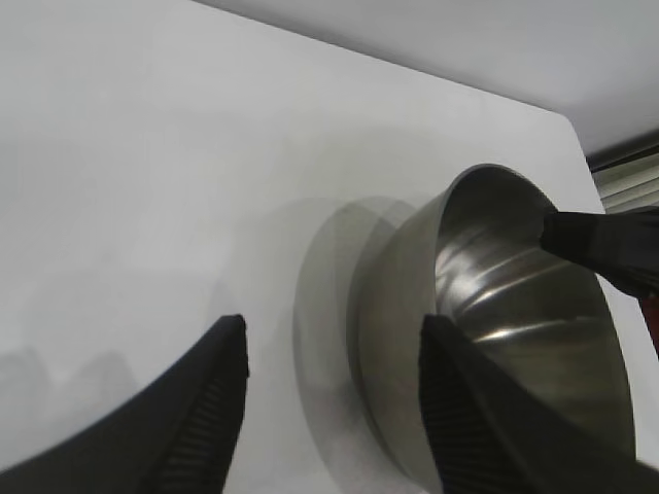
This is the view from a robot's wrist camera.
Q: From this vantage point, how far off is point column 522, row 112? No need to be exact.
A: 61 cm
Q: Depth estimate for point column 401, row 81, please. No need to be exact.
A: 47 cm
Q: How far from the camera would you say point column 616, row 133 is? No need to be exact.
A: 84 cm
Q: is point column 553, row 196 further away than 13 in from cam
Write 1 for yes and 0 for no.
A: 1
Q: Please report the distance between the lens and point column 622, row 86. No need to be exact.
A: 66 cm
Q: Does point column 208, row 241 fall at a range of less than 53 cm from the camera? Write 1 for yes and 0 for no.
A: 1
